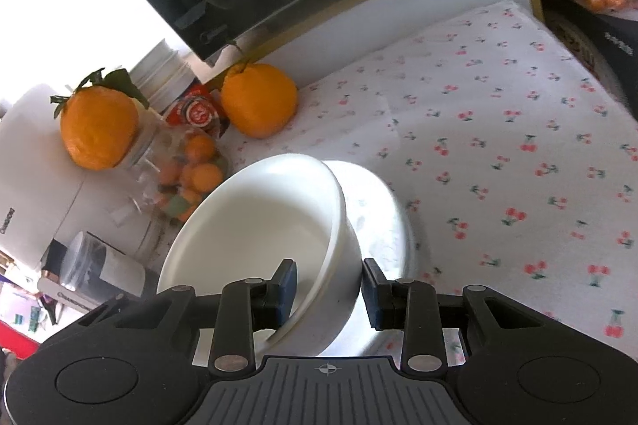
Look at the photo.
Range to the cherry-print cloth in inches? Leave out the unit.
8.0
Range to the orange at pixel (260,98) in inches? Leave out the unit.
14.4
Exceeds 5 inches in width: the orange at pixel (260,98)?
nope
